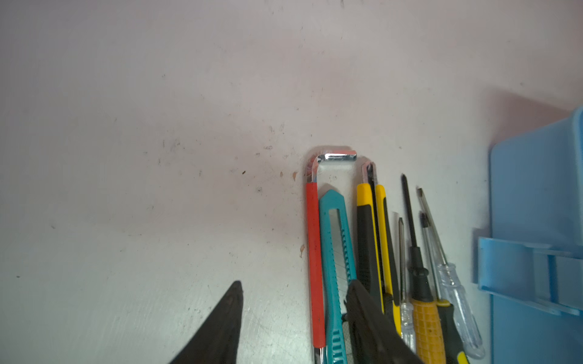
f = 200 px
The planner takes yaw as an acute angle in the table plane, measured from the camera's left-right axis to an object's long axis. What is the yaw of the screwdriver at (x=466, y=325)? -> Roughly 77°.
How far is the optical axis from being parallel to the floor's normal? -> Roughly 12°.
